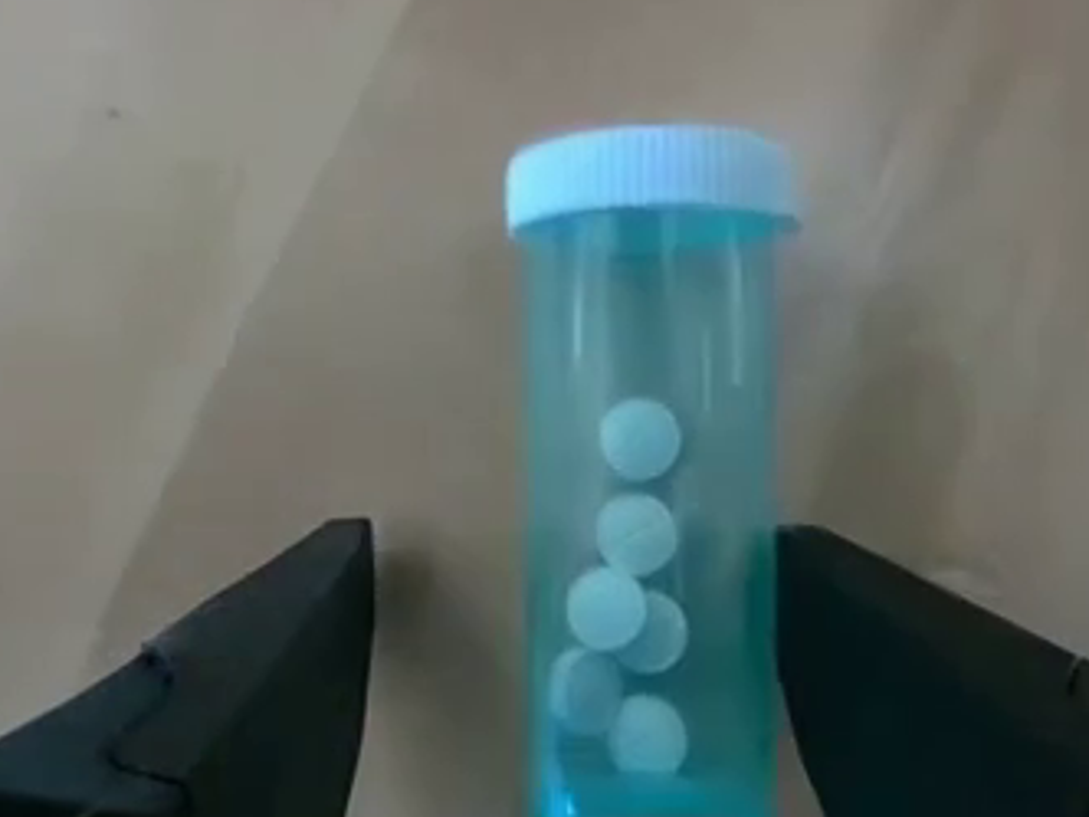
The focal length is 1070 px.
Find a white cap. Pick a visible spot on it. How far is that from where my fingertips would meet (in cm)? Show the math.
Where the fingertips would meet: at (595, 576), depth ~ 11.0 cm
White cap: at (624, 165), depth ~ 9.3 cm
Forward = object depth - fingertip depth = 9.3 - 11.0 = -1.7 cm
Right of the fingertips ~ 0.1 cm
Down from the fingertips ~ -3.9 cm
Straight-line distance = sqrt(forward**2 + right**2 + down**2) = sqrt((-1.7)**2 + 0.1**2 + (-3.9)**2) = 4.3 cm
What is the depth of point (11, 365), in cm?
11.4
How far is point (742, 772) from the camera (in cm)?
10.0
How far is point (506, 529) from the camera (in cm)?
11.1
